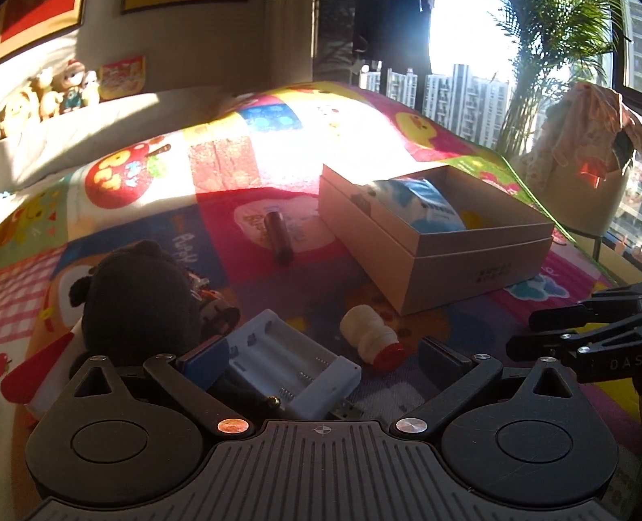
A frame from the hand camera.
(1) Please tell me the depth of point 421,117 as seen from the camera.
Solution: Point 421,117 sits about 637 mm away.
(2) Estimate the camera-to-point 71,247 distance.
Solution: Point 71,247 sits about 287 mm away.
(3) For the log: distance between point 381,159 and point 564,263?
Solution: It comes to 348 mm.
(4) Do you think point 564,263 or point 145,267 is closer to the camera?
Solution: Point 145,267 is closer to the camera.
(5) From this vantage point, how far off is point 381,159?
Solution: Point 381,159 sits about 510 mm away.
